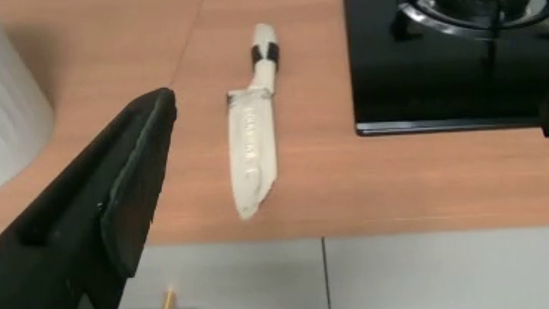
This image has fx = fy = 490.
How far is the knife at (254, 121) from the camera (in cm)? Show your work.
Physical size ≈ 4.3 cm
Edges: (227, 121), (273, 122)
Size in pixels = √((273 - 227)² + (122 - 121)²) = 46 px
Distance from the camera = focal length · physical size / size in pixels = 490 · 4.3 / 46 = 45.8 cm
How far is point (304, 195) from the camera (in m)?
0.394
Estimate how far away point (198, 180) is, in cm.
40.6
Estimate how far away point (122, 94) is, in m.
0.492
